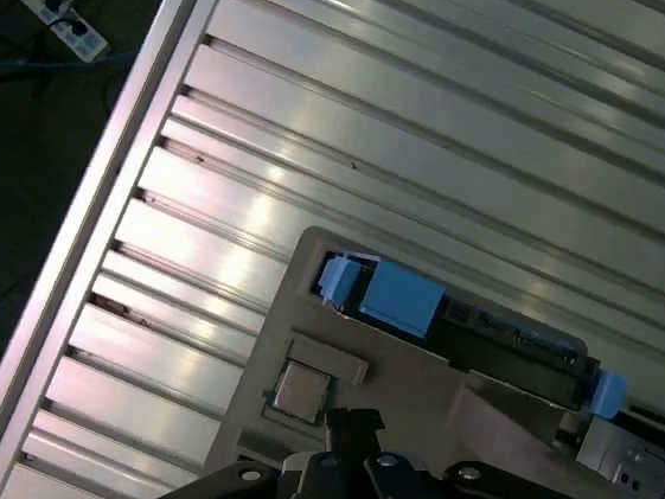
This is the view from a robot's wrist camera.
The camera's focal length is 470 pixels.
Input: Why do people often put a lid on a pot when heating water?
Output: A lid keeps heat in, so the water boils sooner and uses less energy.
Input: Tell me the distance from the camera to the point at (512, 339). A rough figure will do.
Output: 18 centimeters
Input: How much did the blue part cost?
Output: The photo gives no sign of what the blue part cost, so I can't tell.
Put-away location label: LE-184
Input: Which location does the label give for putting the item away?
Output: LE-184
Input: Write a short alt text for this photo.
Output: A grey fixture with blue and black parts sits on a ribbed metal surface, seen from above.
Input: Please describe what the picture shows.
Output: A grooved silver metal table holds a grey-brown fixture with blue and black pieces in it, with dark gripper parts at the bottom edge and a white power strip in the dark top left corner.
